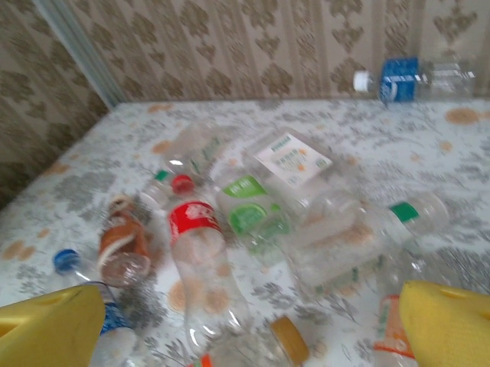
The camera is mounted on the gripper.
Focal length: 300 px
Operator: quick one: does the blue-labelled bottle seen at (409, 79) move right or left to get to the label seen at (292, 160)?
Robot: left
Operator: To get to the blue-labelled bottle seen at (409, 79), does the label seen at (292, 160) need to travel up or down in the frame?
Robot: up
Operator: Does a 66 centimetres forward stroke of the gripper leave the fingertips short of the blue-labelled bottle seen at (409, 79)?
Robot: No
